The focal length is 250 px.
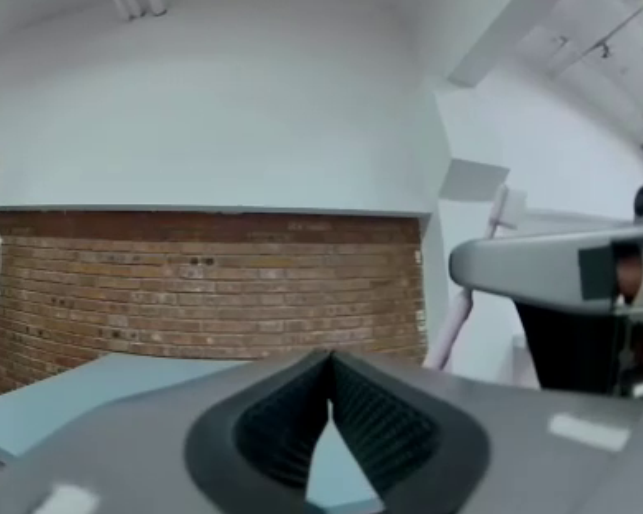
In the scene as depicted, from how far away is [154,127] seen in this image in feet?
2.974

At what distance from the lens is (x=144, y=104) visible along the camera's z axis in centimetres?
90.4

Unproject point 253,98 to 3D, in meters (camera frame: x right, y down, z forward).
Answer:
(-0.328, -0.747, 1.009)

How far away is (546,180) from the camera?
1.376m

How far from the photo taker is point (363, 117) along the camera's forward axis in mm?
1106

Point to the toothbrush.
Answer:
(455, 327)

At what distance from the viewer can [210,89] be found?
38.33 inches

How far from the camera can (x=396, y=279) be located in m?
1.179

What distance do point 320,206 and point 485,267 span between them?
930 mm

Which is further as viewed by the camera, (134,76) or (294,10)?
(294,10)

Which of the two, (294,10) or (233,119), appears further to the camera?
(294,10)

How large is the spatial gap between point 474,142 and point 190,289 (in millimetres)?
1441

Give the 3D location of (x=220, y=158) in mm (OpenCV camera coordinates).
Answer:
(-431, -408, 953)

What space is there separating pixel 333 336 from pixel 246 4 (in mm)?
2021

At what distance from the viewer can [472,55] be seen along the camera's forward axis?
848 mm

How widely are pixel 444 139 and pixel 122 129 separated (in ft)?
4.874

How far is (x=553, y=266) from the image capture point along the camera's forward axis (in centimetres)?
8.3

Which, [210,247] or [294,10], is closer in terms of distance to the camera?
[210,247]
